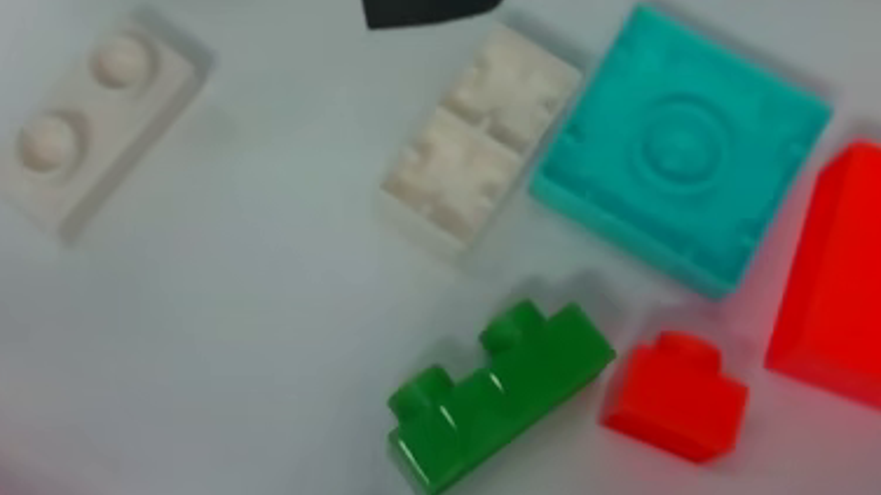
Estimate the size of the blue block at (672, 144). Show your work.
Actual size: about 3.1 cm
Edge pixels: (584, 95), (778, 204)
Apparent size = sqrt((778 - 584)^2 + (204 - 95)^2) = 223 px
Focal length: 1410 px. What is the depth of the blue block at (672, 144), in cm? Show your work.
Distance = focal length * actual size / apparent size = 1410 * 3.1 / 223 = 19.6 cm
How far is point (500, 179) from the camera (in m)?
0.199
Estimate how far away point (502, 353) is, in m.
0.189
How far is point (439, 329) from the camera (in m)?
0.203
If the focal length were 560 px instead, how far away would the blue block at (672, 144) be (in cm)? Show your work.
Distance = focal length * actual size / apparent size = 560 * 3.1 / 223 = 7.8 cm
